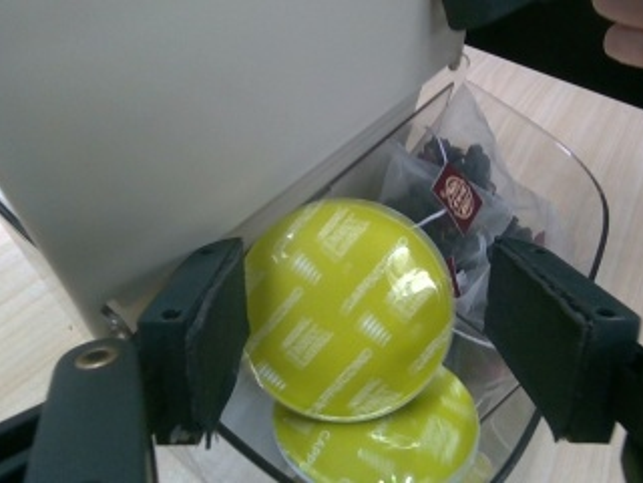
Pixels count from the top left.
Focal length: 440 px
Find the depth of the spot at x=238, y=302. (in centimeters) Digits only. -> 8.4
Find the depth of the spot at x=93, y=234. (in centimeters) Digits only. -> 7.3
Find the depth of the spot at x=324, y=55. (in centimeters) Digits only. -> 10.8
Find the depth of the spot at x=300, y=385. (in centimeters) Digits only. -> 10.4
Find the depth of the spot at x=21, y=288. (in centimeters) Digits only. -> 23.4
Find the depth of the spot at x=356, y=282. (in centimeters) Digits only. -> 9.4
